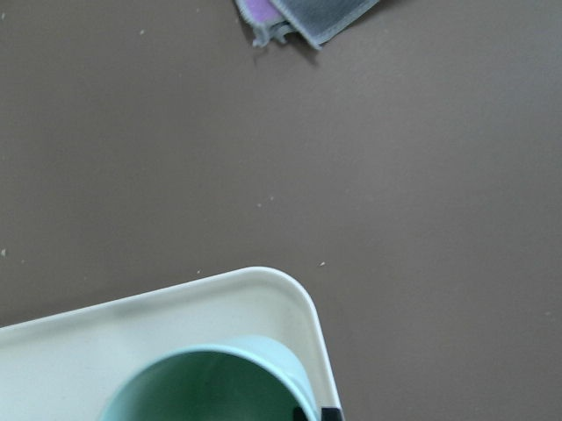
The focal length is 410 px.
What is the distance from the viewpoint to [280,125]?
262 mm

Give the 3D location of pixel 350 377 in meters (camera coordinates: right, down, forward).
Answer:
(0.039, 0.097, 0.233)

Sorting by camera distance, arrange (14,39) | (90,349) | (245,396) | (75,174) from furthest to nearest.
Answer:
(14,39) → (75,174) → (90,349) → (245,396)

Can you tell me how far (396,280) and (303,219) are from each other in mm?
66

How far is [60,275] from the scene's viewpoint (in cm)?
25.9

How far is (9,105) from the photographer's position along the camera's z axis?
0.930ft

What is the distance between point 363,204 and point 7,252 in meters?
0.23

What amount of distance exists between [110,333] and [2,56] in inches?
8.43

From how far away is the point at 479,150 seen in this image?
247 millimetres

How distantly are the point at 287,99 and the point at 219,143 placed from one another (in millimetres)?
53

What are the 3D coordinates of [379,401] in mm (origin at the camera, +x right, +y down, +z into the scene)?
(55, 109, 229)

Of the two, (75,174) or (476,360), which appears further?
(75,174)

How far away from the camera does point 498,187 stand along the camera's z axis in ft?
0.80

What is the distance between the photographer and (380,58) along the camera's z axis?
0.862ft

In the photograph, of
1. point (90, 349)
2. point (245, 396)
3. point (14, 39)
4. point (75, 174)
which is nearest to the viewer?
point (245, 396)

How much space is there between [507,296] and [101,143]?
0.27 m

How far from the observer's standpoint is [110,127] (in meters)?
0.27

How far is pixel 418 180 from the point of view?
0.25m

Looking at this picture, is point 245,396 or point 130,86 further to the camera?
point 130,86

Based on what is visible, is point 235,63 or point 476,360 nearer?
point 476,360

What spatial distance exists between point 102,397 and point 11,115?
20.0 centimetres

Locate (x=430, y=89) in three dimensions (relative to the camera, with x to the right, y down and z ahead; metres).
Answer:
(0.094, -0.075, 0.256)

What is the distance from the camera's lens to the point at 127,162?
26.8 cm
